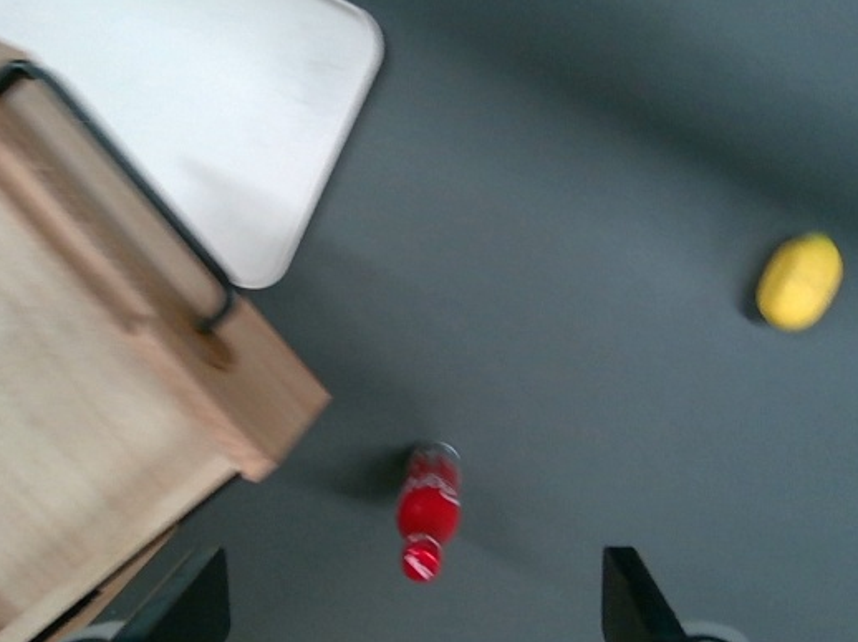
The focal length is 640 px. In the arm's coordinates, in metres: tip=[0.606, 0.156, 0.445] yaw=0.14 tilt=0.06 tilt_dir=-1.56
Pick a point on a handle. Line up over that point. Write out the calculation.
Handle: at (12, 71)
Spot straight below the gripper: (443, 306)
Gap right in the image ≈ -0.204 m
Gap up in the image ≈ 0.160 m
Image right, in the arm's axes = (cos(yaw), sin(yaw)) = (cos(0.14), sin(0.14)) = (0.990, 0.140)
Image up, in the arm's axes = (-sin(yaw), cos(yaw)) = (-0.140, 0.990)
Move = gap right × image right + gap up × image up = -0.204 × (0.990, 0.140) + 0.160 × (-0.140, 0.990) = (-0.224, 0.130) m
Goal = tip + move = (0.606, 0.156) + (-0.224, 0.130) = (0.382, 0.286) m
Length of the move = √((-0.224)² + 0.130²) = 0.259 m
Lined up to begin with (within 0.02 m)? 0.259 ≥ 0.02, so no
